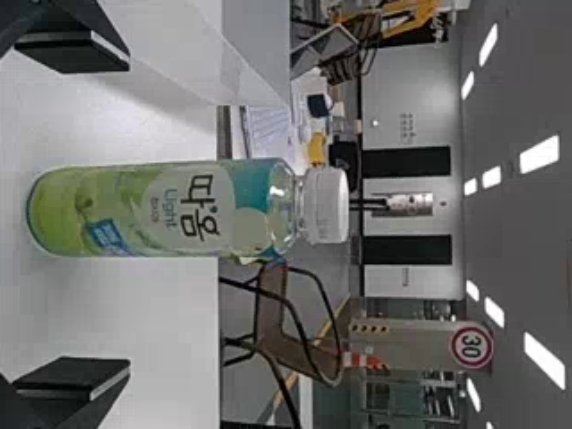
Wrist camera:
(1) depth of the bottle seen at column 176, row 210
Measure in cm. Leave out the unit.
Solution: 20.6
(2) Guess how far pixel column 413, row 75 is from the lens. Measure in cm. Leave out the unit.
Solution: 797.1
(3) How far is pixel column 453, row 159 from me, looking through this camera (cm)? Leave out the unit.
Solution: 788.0
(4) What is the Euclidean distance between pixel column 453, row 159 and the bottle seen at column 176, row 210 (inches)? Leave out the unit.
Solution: 336.3
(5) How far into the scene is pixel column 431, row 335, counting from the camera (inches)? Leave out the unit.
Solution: 182.2
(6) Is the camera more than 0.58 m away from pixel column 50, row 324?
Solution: no
